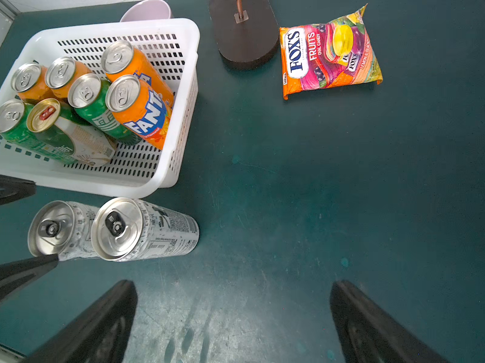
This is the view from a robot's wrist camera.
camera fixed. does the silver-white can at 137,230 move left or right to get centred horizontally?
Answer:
right
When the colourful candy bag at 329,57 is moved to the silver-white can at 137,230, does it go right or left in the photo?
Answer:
left
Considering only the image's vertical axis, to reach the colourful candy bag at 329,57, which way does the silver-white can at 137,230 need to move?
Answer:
up
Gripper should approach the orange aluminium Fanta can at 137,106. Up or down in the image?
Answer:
up
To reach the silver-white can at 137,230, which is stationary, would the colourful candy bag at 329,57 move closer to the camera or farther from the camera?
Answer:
closer
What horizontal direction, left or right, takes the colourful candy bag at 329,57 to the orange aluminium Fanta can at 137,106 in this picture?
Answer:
left
